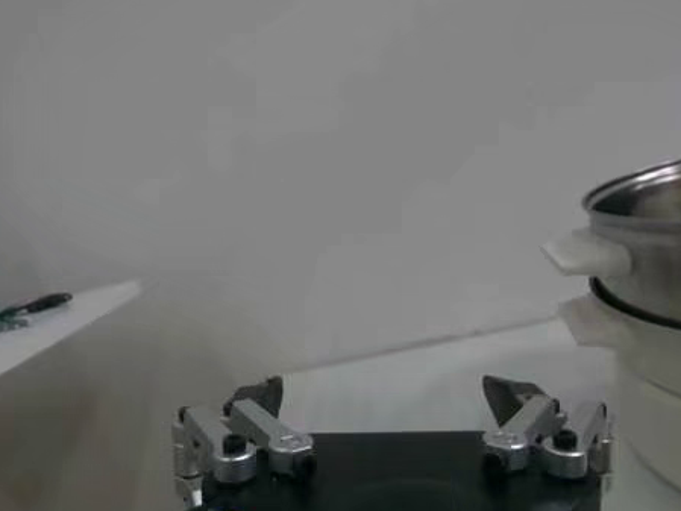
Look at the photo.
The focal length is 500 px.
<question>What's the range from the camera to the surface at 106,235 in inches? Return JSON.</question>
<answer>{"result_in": 30.5}</answer>
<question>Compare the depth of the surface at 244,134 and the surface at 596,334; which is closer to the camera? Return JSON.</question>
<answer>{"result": "surface at 596,334"}</answer>
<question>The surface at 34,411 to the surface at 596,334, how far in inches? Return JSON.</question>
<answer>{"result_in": 35.8}</answer>
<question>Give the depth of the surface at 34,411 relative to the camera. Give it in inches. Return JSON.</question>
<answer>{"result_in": 34.3}</answer>
